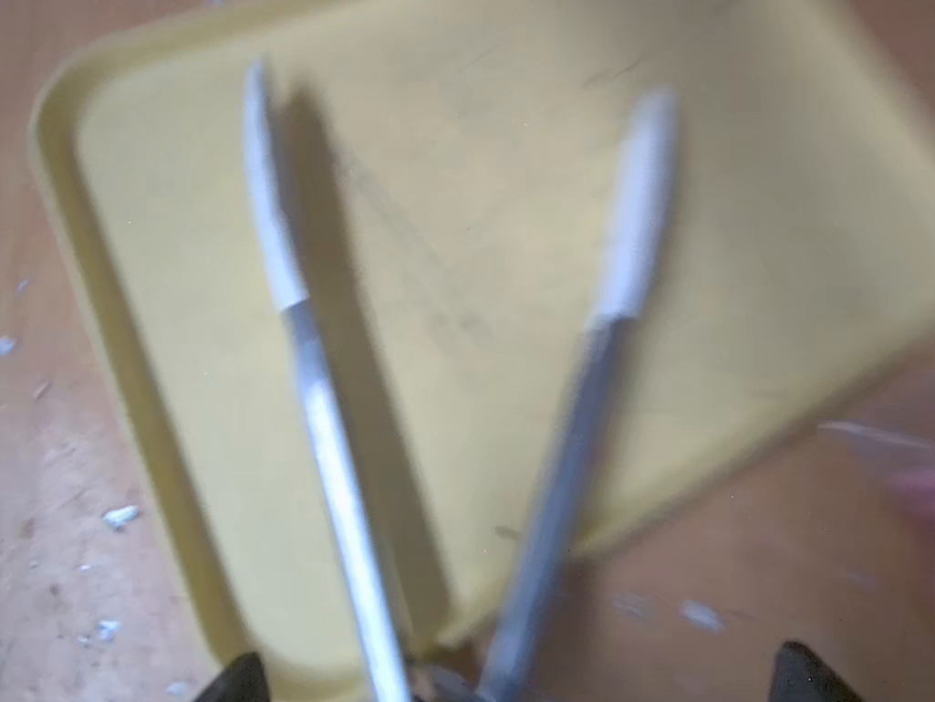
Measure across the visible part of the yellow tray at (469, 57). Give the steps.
Actual span ≈ 34.1 cm
Opposite edges: (123, 408), (923, 113)
Span in the image = √((923 − 123)² + (408 − 113)²) = 853 px
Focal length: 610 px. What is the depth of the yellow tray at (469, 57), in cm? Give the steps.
Distance from the camera = focal length × actual span / span in the image = 610 × 34.1 / 853 = 24.4 cm
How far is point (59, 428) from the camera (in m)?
0.193
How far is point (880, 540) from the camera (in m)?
0.213
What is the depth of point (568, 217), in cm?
23.8
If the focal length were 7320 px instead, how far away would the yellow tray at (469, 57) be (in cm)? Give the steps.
Distance from the camera = focal length × actual span / span in the image = 7320 × 34.1 / 853 = 292.6 cm
